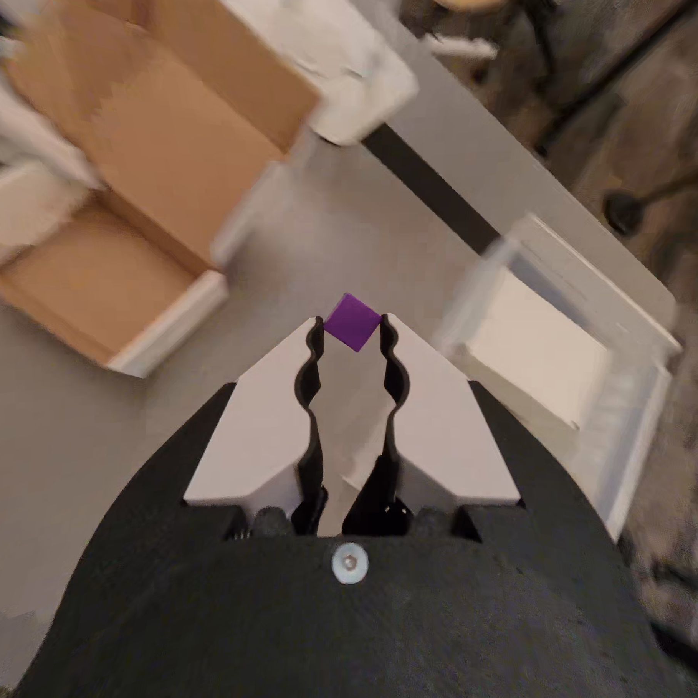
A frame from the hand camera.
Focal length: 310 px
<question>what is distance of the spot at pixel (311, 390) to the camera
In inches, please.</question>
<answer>Roughly 4.2 in.</answer>
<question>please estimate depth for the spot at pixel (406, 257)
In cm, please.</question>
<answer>Estimated at 36.5 cm.</answer>
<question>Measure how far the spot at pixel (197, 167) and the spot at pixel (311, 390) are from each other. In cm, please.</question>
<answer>Best guess: 23.8 cm.</answer>
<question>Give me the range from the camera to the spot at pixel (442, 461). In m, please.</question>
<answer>It's 0.070 m away.</answer>
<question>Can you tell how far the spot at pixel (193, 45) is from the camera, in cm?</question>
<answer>22.5 cm.</answer>
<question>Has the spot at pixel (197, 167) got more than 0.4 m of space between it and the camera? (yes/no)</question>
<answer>no</answer>
